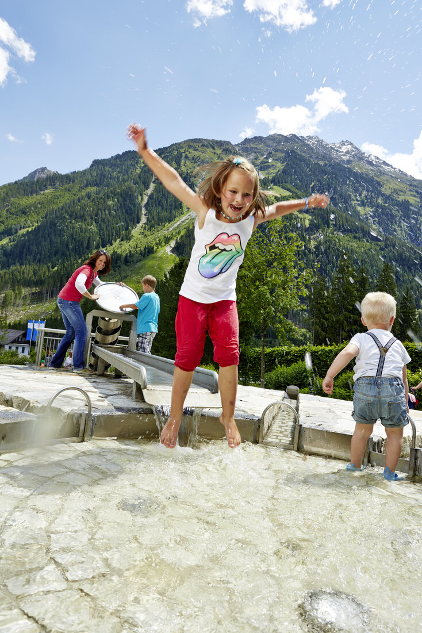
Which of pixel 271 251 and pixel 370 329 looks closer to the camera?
pixel 370 329

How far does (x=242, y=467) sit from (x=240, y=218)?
1.72m

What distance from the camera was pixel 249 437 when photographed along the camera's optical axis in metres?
3.27

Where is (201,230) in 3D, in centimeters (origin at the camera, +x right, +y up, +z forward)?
(-7, 62, 273)

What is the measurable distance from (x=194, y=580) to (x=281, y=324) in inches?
552

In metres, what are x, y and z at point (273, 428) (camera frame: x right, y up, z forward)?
(0.68, -1.20, 4.06)

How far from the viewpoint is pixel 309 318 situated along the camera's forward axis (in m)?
58.5

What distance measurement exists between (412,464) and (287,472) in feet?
3.00

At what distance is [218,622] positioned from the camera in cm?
103

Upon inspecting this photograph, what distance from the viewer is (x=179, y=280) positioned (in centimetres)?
3225

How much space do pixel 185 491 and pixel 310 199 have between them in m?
2.38

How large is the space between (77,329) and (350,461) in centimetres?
520

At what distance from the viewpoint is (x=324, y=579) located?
1.28m

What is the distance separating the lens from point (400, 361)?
2.68 m

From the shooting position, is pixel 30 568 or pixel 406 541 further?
pixel 406 541

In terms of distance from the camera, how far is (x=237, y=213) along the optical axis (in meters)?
2.68

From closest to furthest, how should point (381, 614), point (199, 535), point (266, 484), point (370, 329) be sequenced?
point (381, 614) → point (199, 535) → point (266, 484) → point (370, 329)

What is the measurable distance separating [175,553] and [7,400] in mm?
3049

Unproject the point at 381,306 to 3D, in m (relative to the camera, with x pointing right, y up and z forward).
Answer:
(1.29, 0.07, 2.85)

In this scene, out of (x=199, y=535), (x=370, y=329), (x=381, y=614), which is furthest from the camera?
(x=370, y=329)

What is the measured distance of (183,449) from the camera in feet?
9.21

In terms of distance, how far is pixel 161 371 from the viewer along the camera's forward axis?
15.6 feet

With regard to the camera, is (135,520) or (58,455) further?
(58,455)
